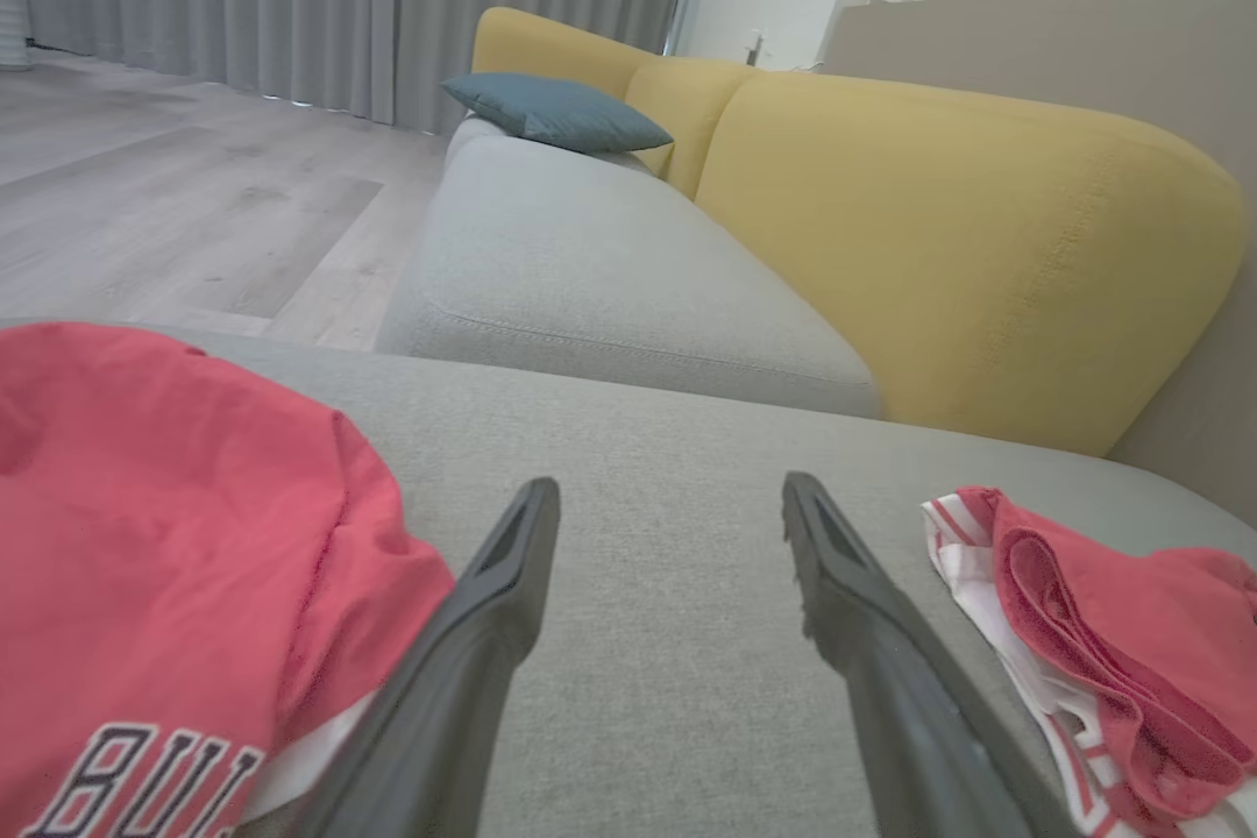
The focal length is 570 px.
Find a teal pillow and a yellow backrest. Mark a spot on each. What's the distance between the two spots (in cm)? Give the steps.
Teal pillow: at (555, 112), depth: about 142.9 cm
Yellow backrest: at (1006, 234), depth: about 59.9 cm
Offset across the image: about 89.3 cm
Depth offset = 142.9 - 59.9 = 83.0 cm
Distance = sqrt(offset across the image^2 + depth offset^2) = sqrt(89.3^2 + 83.0^2) = 121.9 cm
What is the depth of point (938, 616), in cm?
26.0
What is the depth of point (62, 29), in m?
2.49
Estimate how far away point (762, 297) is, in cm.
74.2
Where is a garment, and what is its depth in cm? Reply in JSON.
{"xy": [183, 583], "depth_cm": 15.3}
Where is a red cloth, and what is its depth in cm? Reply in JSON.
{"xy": [1218, 717], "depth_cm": 18.1}
